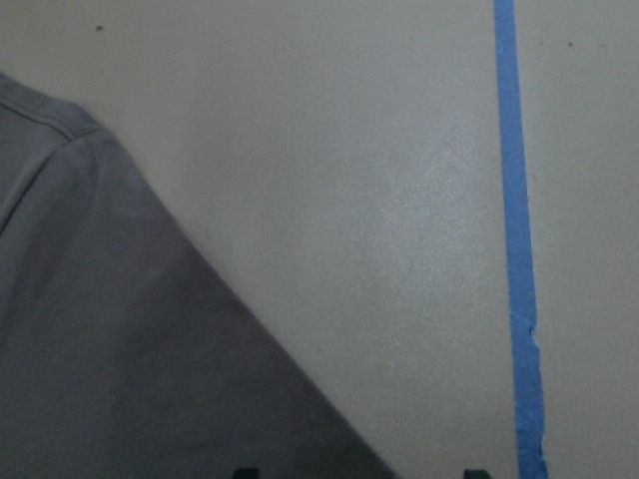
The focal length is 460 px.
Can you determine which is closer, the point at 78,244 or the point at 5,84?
the point at 78,244

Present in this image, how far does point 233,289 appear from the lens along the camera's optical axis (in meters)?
0.187

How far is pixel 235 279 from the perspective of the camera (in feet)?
0.620

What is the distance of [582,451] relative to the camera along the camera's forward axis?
0.513 ft

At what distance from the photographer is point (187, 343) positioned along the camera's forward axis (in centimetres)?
17.8

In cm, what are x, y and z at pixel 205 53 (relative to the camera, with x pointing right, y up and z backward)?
(-6.1, 9.7, -24.2)

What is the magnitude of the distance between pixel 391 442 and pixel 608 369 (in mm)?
83

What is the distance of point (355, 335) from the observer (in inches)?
6.96

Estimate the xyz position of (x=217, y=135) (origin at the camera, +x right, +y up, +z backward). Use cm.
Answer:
(-4.9, 4.9, -22.0)

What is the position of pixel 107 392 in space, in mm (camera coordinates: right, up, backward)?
(-79, -58, -172)

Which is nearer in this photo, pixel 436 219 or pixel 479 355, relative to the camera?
pixel 479 355

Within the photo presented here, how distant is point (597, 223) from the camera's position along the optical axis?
0.629ft

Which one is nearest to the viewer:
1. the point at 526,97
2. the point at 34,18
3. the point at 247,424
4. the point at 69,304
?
the point at 247,424

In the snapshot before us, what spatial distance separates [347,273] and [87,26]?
0.204m

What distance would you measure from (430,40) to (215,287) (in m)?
0.166

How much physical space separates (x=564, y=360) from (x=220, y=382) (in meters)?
0.127

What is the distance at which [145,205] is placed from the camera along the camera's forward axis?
0.205 m

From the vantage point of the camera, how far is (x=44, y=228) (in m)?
0.199

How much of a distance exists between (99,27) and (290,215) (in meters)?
0.161

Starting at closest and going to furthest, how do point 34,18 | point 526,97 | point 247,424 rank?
point 247,424 → point 526,97 → point 34,18

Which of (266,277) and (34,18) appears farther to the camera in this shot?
(34,18)

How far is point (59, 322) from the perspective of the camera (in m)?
0.183

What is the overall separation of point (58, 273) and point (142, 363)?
0.055m
